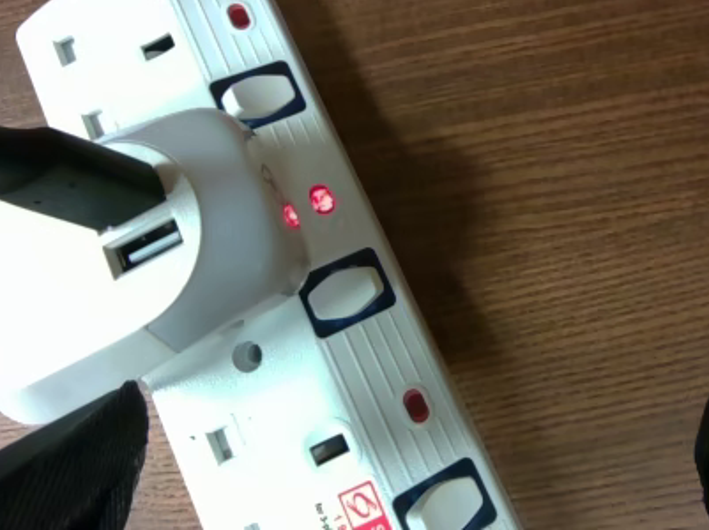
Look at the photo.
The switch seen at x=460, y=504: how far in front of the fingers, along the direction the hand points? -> Roughly 1.8 cm
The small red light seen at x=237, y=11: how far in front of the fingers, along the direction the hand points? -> Roughly 8.6 cm
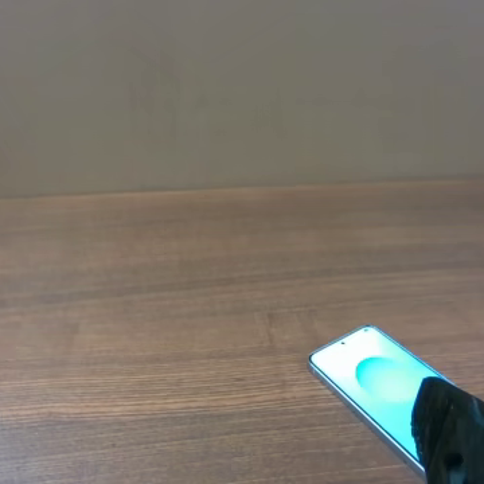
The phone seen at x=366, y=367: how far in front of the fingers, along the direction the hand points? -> Roughly 17.2 cm
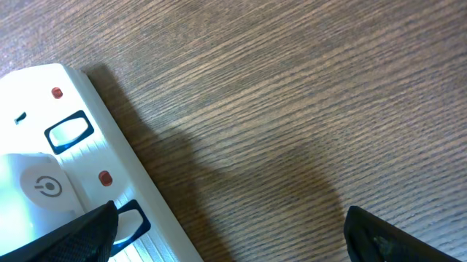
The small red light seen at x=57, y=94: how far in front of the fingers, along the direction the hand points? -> Roughly 4.5 cm
